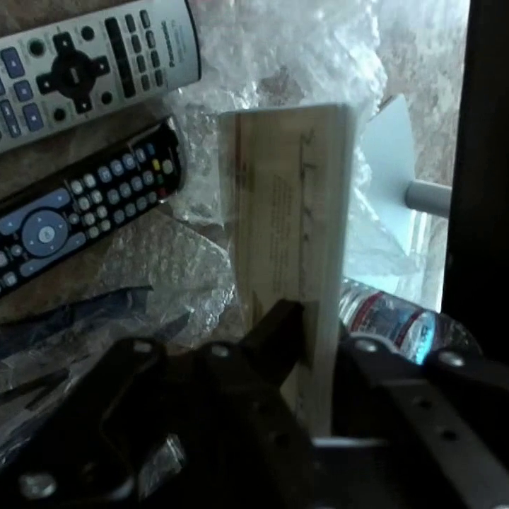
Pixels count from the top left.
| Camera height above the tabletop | 28.0cm |
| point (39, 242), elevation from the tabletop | 2.6cm |
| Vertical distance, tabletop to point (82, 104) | 2.2cm |
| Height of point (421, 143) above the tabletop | 0.0cm |
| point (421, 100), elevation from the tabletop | 0.0cm |
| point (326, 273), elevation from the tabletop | 20.5cm |
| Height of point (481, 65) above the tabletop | 10.7cm |
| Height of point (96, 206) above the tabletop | 2.4cm |
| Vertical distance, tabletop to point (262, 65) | 2.8cm |
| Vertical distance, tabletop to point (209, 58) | 2.3cm |
